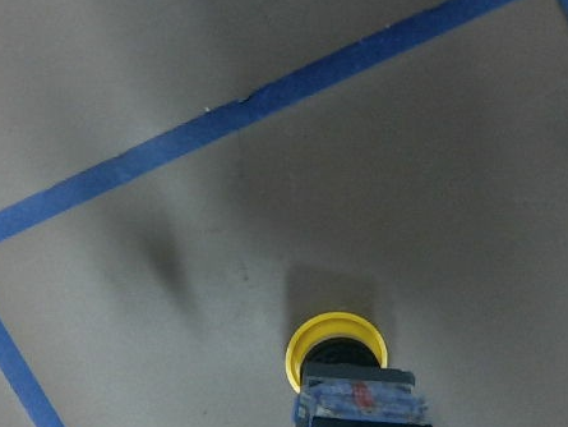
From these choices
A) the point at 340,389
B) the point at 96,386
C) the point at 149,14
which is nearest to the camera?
the point at 340,389

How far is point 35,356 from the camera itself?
22.1 cm

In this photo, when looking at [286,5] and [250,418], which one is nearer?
[286,5]

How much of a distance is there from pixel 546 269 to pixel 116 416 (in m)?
0.174

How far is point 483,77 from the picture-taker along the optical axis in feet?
0.685

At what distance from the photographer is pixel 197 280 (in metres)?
0.218

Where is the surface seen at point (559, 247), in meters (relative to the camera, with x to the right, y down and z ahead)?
(0.104, 0.013, 0.220)

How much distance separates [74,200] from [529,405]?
7.53 inches

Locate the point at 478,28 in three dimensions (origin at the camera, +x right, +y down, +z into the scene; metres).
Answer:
(0.067, -0.064, 0.206)

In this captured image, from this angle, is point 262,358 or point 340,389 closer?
point 340,389

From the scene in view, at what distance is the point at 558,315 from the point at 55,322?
0.191 m

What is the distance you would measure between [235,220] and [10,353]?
0.322 ft

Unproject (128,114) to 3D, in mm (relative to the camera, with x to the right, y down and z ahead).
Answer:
(-54, -34, 208)

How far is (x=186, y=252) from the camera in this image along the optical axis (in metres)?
0.216

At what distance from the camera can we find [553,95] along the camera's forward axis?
211 mm

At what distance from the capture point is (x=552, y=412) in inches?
9.10

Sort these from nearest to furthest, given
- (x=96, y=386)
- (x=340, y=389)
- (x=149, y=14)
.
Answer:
(x=340, y=389)
(x=149, y=14)
(x=96, y=386)

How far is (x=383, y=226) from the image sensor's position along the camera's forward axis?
8.53 inches

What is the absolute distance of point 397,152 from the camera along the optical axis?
212mm

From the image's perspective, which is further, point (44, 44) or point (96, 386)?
point (96, 386)

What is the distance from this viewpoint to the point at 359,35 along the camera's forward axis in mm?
206

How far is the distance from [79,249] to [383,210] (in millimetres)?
111

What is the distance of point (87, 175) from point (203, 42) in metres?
0.062
